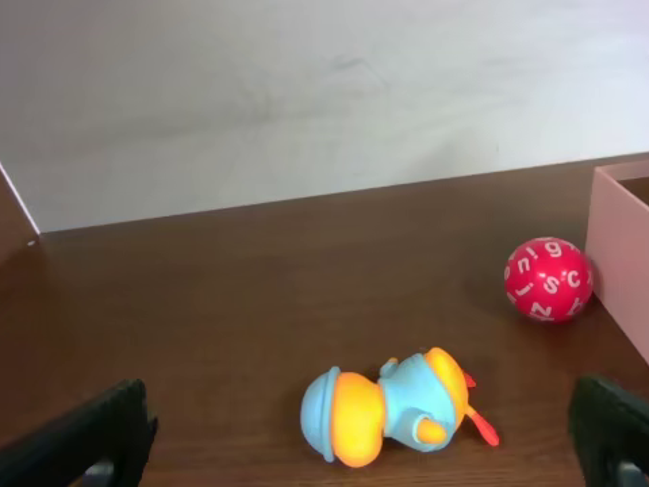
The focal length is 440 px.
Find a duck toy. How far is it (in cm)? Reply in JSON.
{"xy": [410, 407], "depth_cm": 24.9}
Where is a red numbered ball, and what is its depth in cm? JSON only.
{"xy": [548, 268], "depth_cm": 31.9}
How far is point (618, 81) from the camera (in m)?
0.555
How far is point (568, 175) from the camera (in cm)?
56.9
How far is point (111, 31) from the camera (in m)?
0.554
